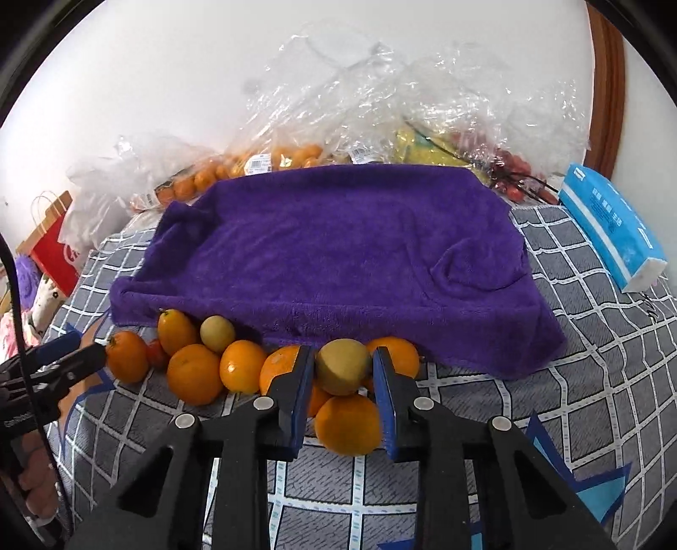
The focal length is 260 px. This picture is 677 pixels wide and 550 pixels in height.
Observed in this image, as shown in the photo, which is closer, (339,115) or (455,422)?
(455,422)

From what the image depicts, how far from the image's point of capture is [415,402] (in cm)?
7.7

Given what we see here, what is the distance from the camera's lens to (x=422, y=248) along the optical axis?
0.216m

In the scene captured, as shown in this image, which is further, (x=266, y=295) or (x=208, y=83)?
(x=208, y=83)

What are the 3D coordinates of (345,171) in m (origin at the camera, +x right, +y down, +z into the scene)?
(0.003, -0.134, 0.279)

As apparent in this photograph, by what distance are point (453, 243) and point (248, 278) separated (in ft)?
0.593

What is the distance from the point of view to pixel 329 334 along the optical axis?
0.151 meters

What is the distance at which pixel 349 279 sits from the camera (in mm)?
202

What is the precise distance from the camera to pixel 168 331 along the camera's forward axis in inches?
5.93

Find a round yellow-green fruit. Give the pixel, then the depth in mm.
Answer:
[343, 367], 114 mm

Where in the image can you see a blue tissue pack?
(614, 229)

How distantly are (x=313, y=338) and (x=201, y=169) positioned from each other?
1.329ft

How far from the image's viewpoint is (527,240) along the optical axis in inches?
8.48

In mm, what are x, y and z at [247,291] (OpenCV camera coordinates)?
(-79, 3, 205)

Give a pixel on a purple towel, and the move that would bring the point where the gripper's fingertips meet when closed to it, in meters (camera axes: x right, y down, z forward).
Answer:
[339, 254], offset (-0.005, -0.066, 0.094)

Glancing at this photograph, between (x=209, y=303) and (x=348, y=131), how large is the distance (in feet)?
0.975

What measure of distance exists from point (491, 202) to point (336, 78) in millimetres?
292

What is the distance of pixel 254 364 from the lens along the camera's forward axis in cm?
14.1

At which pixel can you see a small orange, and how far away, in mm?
(348, 423), 110 mm

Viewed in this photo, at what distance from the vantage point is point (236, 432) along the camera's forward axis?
0.060 meters

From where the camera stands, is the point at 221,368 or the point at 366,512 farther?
the point at 221,368
